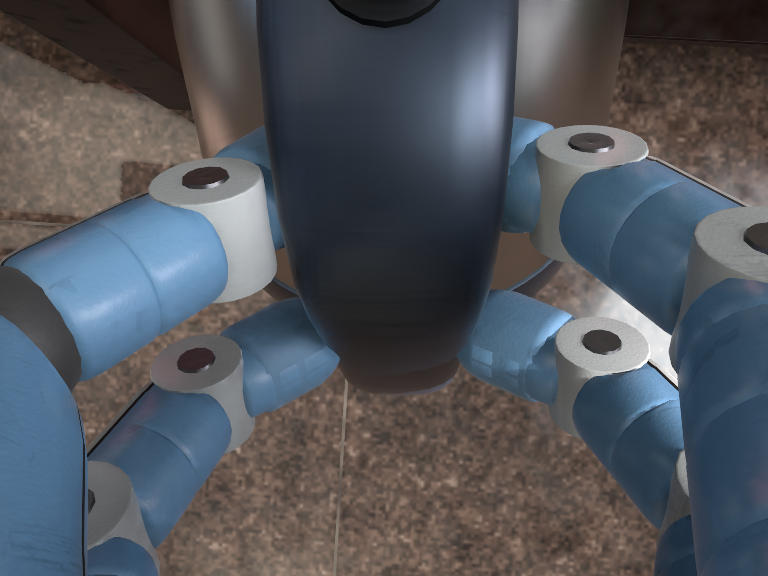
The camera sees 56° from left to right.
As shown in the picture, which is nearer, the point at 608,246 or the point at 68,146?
the point at 608,246

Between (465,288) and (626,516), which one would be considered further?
(626,516)

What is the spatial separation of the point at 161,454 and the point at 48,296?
3.8 centimetres

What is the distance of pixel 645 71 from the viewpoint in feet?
2.673

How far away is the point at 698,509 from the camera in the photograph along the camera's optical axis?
0.193ft

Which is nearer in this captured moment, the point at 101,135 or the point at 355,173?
the point at 355,173

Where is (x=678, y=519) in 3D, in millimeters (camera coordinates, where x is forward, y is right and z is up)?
(97, 40, -31)

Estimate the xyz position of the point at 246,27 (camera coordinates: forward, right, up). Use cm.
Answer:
(17.3, -3.3, 6.3)

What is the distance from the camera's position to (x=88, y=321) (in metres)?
0.084

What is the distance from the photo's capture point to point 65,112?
0.845 meters

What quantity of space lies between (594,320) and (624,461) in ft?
0.096

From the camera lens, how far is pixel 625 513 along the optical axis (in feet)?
2.755

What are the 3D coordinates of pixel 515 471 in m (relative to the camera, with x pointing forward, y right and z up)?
(0.843, 0.154, -0.215)

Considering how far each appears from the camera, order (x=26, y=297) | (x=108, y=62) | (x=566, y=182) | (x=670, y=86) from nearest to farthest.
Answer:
(x=26, y=297), (x=566, y=182), (x=108, y=62), (x=670, y=86)

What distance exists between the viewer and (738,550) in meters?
0.051

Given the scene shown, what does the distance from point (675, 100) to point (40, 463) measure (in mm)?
866

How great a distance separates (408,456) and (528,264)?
626 millimetres

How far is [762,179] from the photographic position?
815 millimetres

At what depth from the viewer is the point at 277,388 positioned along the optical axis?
0.132 meters

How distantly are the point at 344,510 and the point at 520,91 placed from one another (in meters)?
0.745

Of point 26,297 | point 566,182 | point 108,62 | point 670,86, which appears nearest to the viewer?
point 26,297

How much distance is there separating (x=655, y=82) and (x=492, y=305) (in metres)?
0.775

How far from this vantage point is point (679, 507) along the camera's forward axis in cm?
9.9
